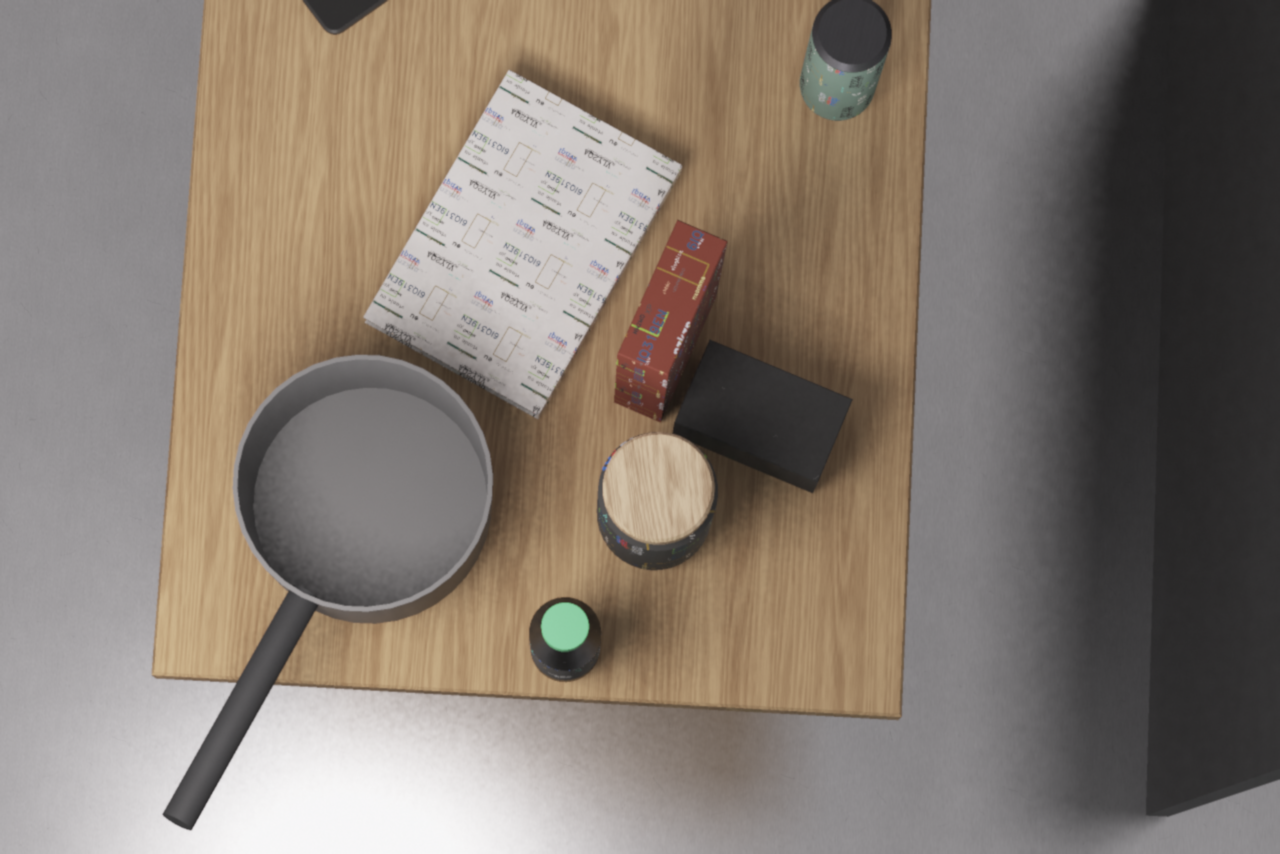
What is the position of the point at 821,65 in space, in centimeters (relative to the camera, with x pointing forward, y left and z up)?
(230.8, -12.0, 24.0)

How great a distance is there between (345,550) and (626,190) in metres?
0.313

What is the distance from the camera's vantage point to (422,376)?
2.298 meters

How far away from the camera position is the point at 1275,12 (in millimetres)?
2664

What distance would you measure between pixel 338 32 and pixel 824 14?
35.3 centimetres

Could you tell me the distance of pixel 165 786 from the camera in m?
3.046

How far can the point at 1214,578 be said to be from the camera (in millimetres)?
2787

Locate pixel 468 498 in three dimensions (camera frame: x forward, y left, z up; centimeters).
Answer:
(236.7, 11.7, -4.9)

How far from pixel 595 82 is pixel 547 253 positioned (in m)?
0.132

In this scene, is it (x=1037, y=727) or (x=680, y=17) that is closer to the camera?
(x=680, y=17)

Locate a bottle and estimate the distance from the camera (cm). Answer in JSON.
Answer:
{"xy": [565, 639], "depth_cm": 222.6}

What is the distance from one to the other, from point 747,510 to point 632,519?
0.152 metres

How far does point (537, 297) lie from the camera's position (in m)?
2.377

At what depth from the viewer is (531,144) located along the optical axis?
2.395 metres

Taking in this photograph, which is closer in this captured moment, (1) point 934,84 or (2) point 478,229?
(2) point 478,229

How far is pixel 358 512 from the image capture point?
2.364 meters

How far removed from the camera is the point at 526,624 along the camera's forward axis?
235.8 centimetres

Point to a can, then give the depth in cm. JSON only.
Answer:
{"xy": [845, 58], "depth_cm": 229.0}

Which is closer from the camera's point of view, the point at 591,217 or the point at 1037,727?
the point at 591,217
